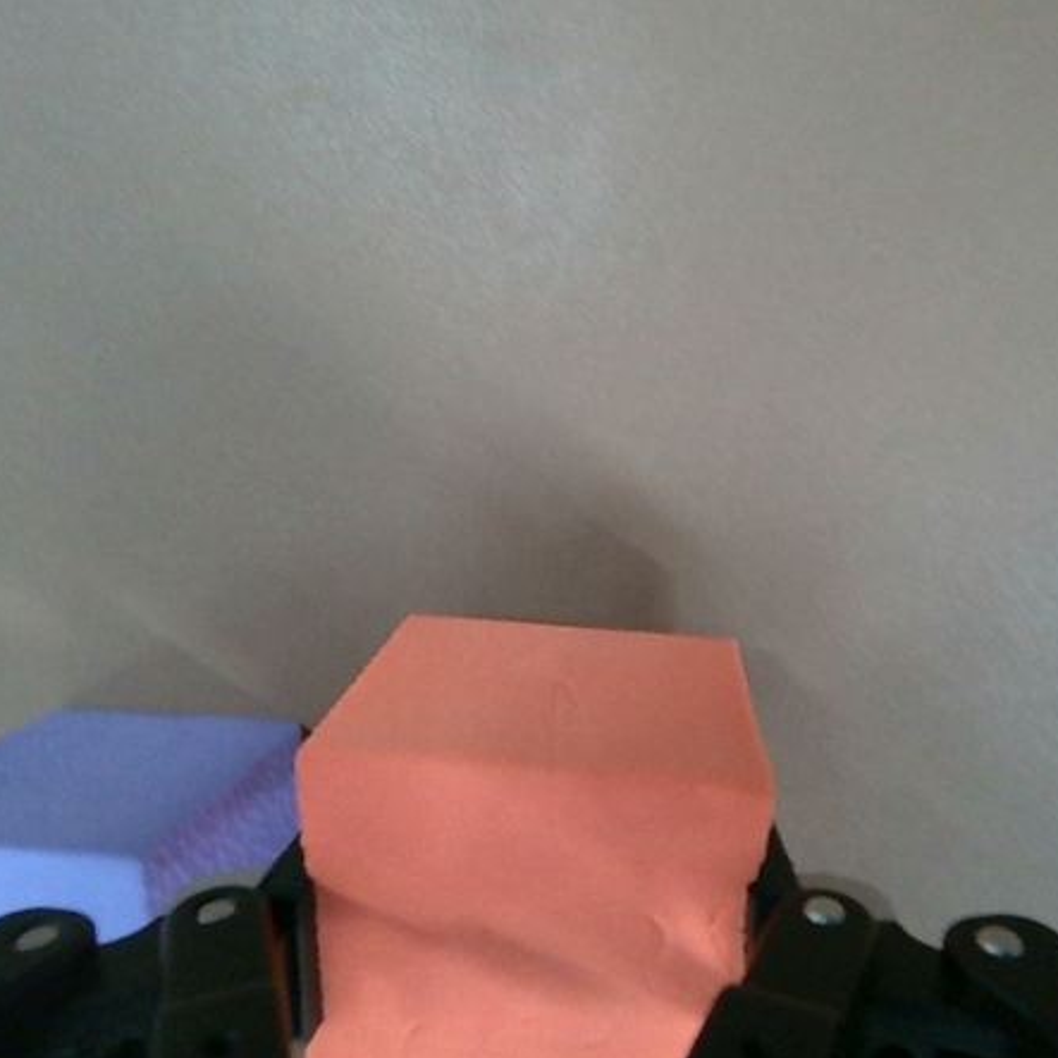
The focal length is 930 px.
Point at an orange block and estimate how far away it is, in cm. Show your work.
Pixel: (536, 803)
Edges: (304, 841), (765, 841)
Apparent size = 765 - 304 = 461 px
Physical size: about 5.9 cm
Distance = focal length * physical size / apparent size = 930 * 5.9 / 461 = 11.9 cm
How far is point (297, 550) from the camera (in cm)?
20.1
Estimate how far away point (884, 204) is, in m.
0.179
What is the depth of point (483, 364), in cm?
19.1
